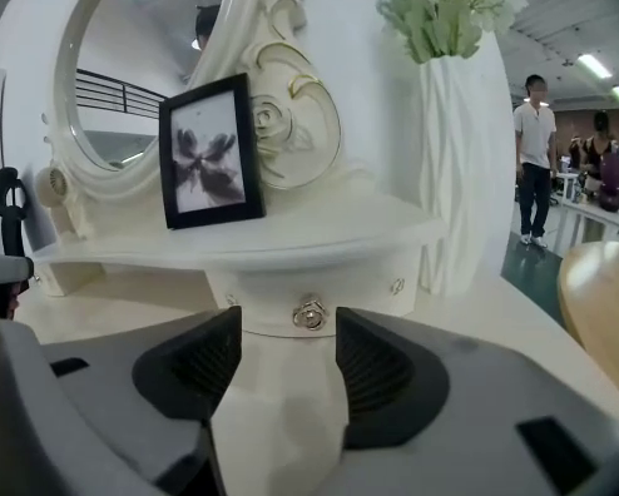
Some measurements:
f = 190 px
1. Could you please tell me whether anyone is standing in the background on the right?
Yes, a person in a light shirt and dark trousers is standing there.
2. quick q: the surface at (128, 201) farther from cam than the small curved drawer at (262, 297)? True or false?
True.
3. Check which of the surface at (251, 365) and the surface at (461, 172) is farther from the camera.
The surface at (251, 365).
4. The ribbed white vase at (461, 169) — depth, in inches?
4.5 inches.
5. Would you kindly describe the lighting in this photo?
Bright indoor lighting
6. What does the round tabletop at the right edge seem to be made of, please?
It seems to be made of light-coloured wood.
